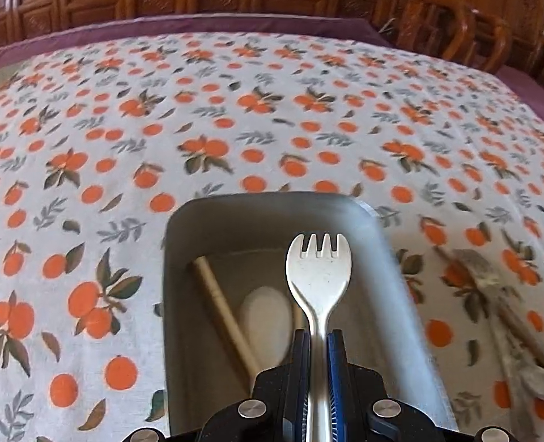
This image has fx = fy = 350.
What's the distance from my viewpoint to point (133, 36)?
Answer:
85.1cm
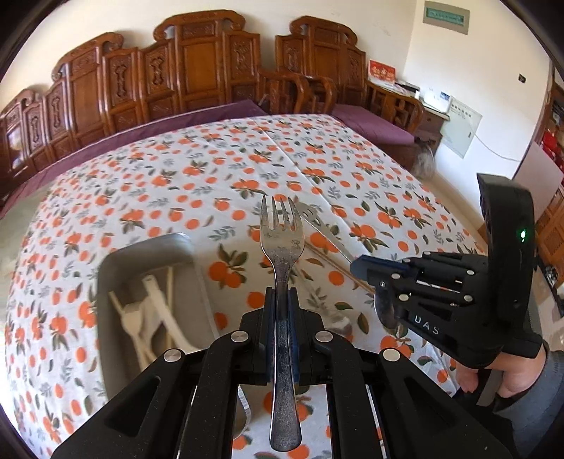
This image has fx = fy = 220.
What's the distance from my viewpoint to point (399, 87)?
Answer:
122.7cm
